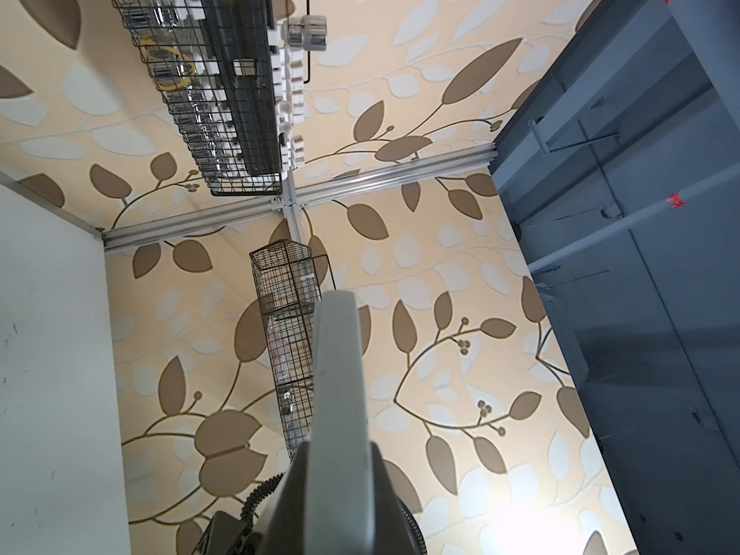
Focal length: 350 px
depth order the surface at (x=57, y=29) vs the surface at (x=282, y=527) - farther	the surface at (x=57, y=29)
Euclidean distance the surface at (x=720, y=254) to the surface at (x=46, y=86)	320.7 centimetres
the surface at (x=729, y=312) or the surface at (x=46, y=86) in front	the surface at (x=46, y=86)
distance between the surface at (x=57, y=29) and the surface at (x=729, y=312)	327.9 centimetres
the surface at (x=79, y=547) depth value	47.4 centimetres
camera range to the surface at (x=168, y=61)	23.3 centimetres
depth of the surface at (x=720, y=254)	235.1 centimetres
